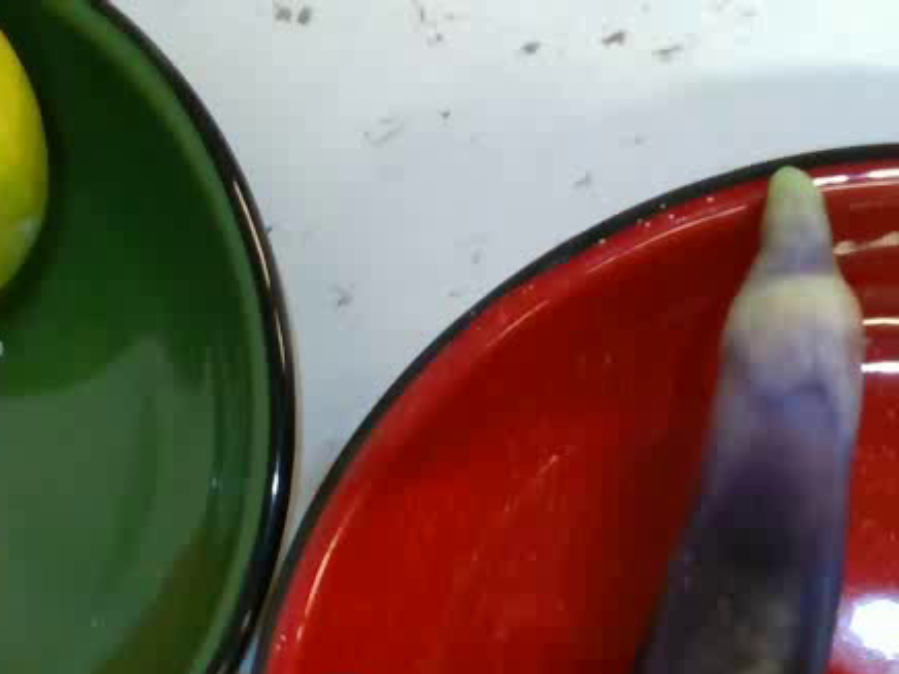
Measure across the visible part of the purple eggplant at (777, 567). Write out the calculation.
Actual span ≈ 2.9 cm
Opposite edges: (681, 540), (842, 586)
Apparent span = √((842 - 681)² + (586 - 540)²) = 167 px
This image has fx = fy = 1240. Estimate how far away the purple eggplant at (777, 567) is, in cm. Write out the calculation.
Depth = focal length · actual span / apparent span = 1240 · 2.9 / 167 = 21.5 cm
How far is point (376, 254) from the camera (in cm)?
28.3
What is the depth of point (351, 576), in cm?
25.4
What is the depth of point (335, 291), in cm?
28.5
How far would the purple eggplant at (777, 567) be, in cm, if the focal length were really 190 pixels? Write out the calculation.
Depth = focal length · actual span / apparent span = 190 · 2.9 / 167 = 3.3 cm
